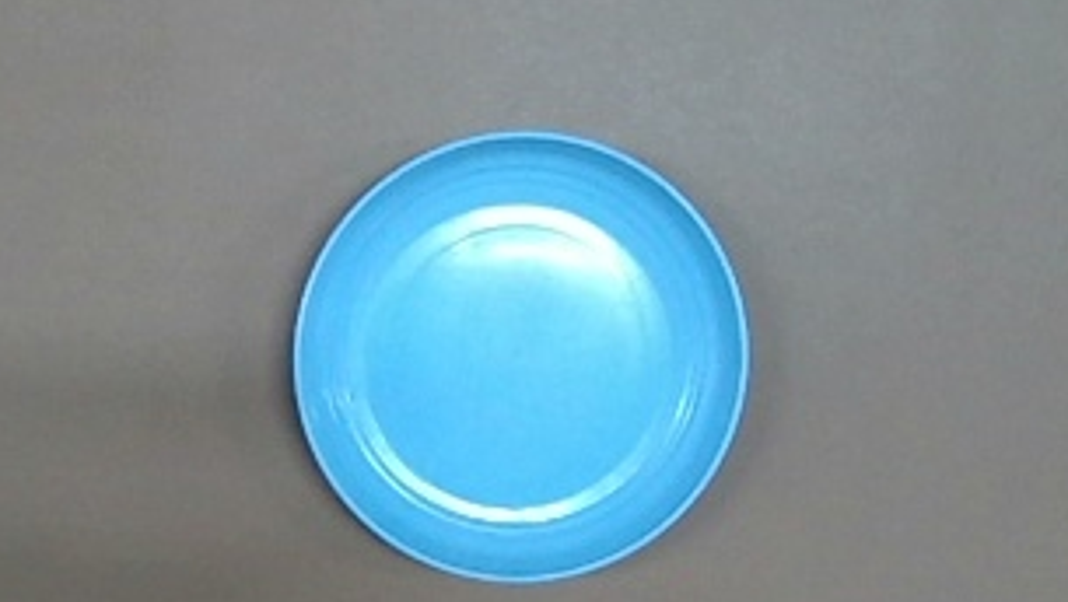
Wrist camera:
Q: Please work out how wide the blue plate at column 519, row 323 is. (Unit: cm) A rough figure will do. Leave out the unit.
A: 20
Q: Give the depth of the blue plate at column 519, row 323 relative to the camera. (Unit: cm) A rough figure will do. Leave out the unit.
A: 60
